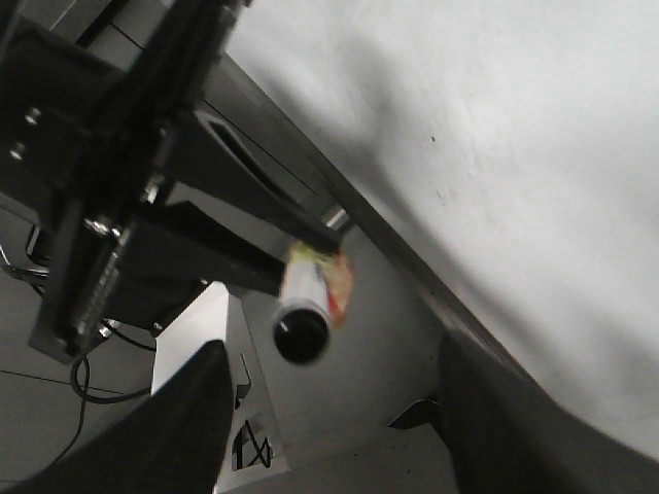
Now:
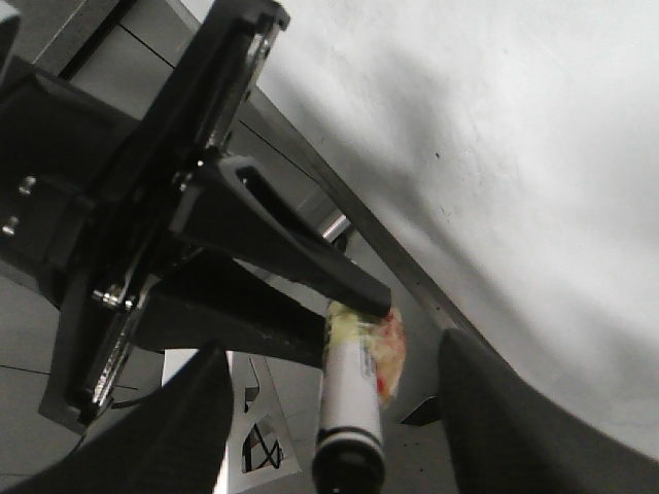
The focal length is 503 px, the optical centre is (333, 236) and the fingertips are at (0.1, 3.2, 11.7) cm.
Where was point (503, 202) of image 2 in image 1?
[497, 181]
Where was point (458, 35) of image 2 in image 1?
[453, 18]
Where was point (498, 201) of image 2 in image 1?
[493, 181]
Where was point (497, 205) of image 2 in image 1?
[492, 185]
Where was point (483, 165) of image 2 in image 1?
[477, 145]
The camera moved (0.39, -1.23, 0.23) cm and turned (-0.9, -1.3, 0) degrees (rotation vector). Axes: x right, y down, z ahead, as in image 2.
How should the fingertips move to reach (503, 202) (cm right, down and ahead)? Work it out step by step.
In image 1: (497, 181)
Lens distortion: small
Corrected for the turn = (497, 181) rotated by (0.9, 1.3, 0) degrees = (510, 173)
Shift in y = 173 - 202 = -29 px
Pixels from centre = 173 - 236 = -63 px
Depth = (focal length · move down - pixels from centre · move ahead) / shift = (503 · (-1.23) - (-63) · 0.23) / (-29) = (-618.69 - (-14.49)) / (-29) = -604.2 / (-29) = 20.8 cm
Right of the camera = (x - centre x) · depth / focal length = (503 - 333) · 20.8 / 503 = 7.0 cm
Down from the camera = (y - centre y) · depth / focal length = (202 - 236) · 20.8 / 503 = -1.4 cm
Offset = (right, down, depth) - fingertips = (7.0, -1.4, 20.8) - (0.1, 3.2, 11.7) = (6.9, -4.6, 9.1) cm
Would closing now pinch that exact spot? no
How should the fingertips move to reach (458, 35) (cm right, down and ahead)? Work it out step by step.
In image 1: (453, 18)
Lens distortion: small
Corrected for the turn = (453, 18) rotated by (0.9, 1.3, 0) degrees = (466, 7)
Shift in y = 7 - 35 = -28 px
Pixels from centre = 7 - 236 = -229 px
Depth = (focal length · move down - pixels from centre · move ahead) / shift = (503 · (-1.23) - (-229) · 0.23) / (-28) = (-618.69 - (-52.67)) / (-28) = -566.02 / (-28) = 20.2 cm
Right of the camera = (x - centre x) · depth / focal length = (458 - 333) · 20.2 / 503 = 5.0 cm
Down from the camera = (y - centre y) · depth / focal length = (35 - 236) · 20.2 / 503 = -8.1 cm
Offset = (right, down, depth) - fingertips = (5.0, -8.1, 20.2) - (0.1, 3.2, 11.7) = (4.9, -11.3, 8.5) cm
Would closing now pinch that exact spot? no
